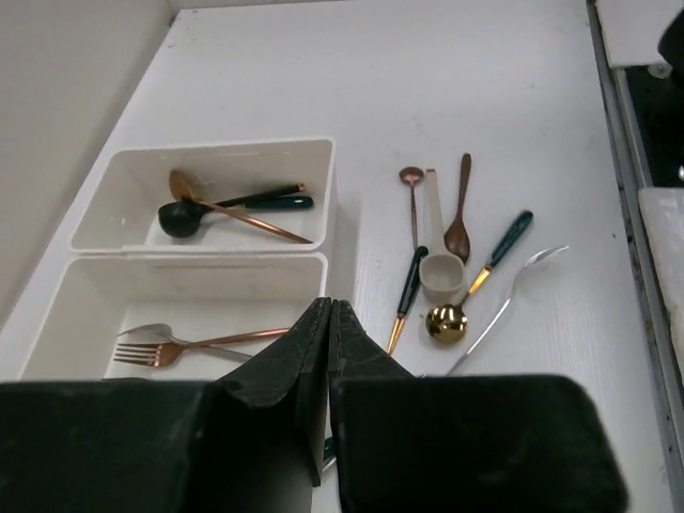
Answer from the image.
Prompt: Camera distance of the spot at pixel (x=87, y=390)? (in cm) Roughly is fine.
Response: Roughly 3cm.

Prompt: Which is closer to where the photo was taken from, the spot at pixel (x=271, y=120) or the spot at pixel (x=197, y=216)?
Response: The spot at pixel (x=197, y=216) is closer.

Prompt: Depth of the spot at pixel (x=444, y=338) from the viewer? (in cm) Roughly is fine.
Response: Depth: 40cm.

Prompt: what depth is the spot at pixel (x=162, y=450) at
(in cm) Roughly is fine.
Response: I'd say 3cm.

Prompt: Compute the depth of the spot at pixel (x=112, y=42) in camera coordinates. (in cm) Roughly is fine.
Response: It's 65cm away.

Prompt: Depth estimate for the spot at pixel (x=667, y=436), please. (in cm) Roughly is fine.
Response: 35cm from the camera.

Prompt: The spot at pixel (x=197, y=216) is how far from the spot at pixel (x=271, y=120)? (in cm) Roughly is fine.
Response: 20cm or so.

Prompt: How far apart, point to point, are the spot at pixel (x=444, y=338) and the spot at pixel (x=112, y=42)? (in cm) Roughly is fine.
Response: approx 67cm

